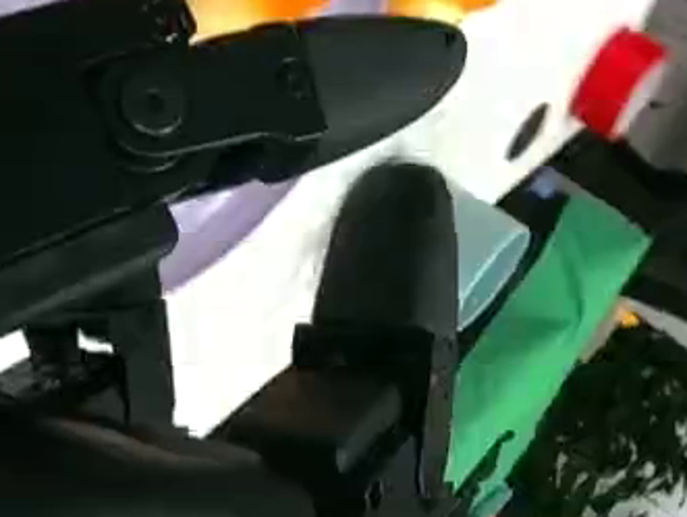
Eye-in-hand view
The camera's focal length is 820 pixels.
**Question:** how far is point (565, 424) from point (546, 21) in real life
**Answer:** approx. 388.3 centimeters

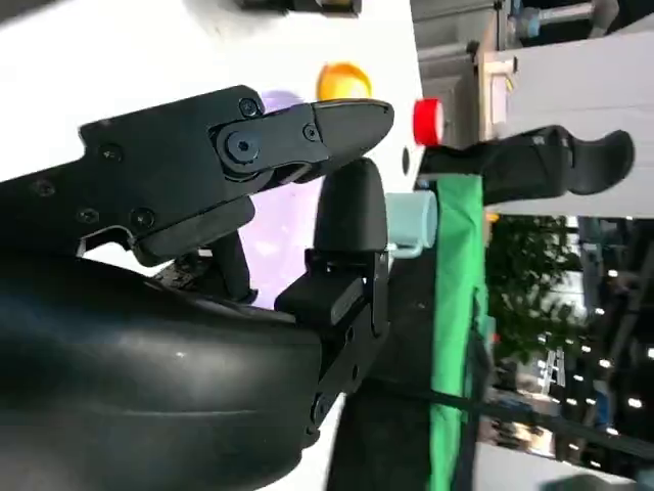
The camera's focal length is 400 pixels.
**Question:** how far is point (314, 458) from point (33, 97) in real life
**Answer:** approx. 47.5 centimeters

